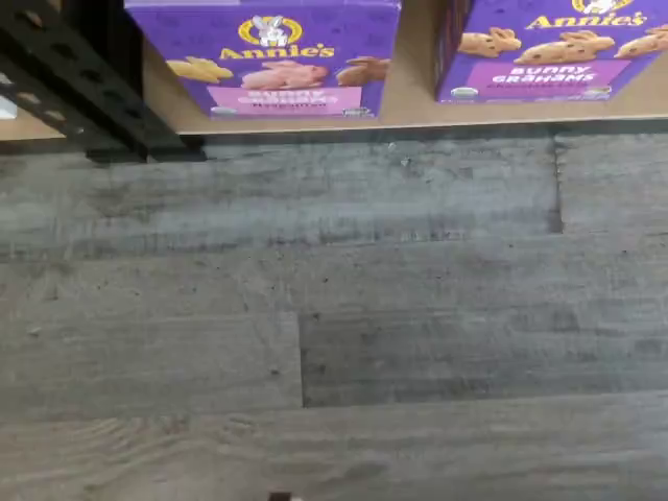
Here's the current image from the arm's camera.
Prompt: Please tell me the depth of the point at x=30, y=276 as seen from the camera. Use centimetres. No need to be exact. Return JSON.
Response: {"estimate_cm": 58}

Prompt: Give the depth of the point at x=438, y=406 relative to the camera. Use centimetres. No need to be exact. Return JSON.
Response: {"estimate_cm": 55}

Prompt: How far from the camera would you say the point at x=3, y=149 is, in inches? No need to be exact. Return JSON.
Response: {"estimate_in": 23}

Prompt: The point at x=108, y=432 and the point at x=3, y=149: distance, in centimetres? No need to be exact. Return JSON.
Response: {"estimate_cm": 28}

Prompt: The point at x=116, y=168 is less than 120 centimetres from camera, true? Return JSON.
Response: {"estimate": true}

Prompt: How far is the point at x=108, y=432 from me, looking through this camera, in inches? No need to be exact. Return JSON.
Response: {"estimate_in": 22}

